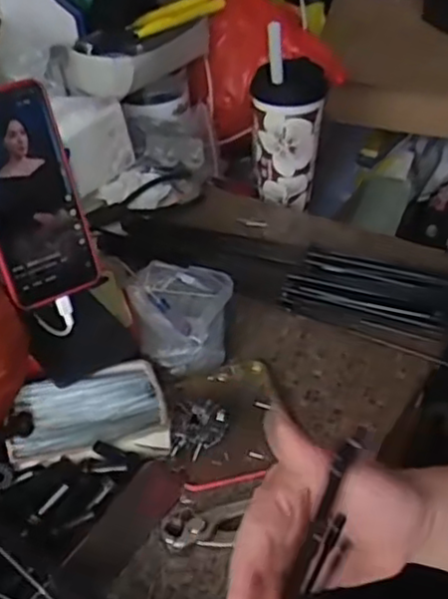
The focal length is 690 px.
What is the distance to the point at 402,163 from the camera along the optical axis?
4.438 feet

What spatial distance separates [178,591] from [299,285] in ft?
1.135

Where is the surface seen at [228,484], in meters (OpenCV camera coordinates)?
(0.004, 0.145, 0.535)

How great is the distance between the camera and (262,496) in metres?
0.291

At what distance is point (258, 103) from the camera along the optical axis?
0.817 meters

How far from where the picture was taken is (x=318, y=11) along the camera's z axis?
1172mm

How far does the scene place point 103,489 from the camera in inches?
19.72

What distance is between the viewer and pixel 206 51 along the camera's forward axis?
0.958 meters

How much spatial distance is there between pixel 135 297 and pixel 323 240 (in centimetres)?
23.2

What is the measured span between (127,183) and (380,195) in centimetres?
49.8

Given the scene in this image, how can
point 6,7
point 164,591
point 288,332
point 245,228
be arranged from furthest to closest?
1. point 6,7
2. point 245,228
3. point 288,332
4. point 164,591

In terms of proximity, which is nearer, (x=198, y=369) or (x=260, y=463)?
(x=260, y=463)

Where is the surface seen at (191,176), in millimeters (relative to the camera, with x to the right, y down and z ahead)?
(-41, -152, 882)

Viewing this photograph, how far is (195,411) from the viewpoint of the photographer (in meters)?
0.576

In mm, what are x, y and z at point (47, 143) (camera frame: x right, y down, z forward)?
(-138, -121, 548)

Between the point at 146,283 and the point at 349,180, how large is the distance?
0.620 m

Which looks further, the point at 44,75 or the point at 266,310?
the point at 44,75

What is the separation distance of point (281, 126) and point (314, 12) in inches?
17.41

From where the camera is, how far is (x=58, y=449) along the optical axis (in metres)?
0.524

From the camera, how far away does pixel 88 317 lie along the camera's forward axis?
1.982 ft

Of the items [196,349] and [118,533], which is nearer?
[118,533]

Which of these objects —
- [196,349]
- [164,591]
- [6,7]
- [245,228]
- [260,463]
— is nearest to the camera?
[164,591]

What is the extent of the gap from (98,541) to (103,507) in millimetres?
25
